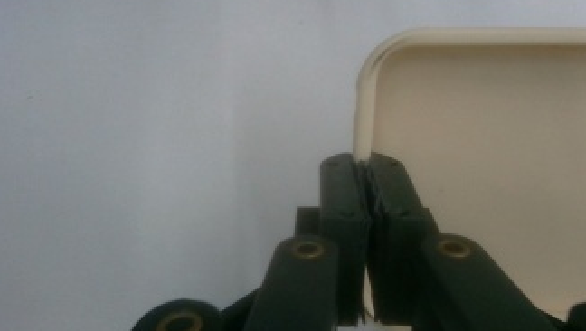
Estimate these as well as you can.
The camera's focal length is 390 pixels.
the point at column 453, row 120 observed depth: 3.8 in.
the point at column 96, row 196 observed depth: 6.2 in.
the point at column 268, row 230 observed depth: 6.5 in.
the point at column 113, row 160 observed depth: 6.4 in.
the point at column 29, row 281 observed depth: 5.7 in.
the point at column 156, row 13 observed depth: 7.4 in.
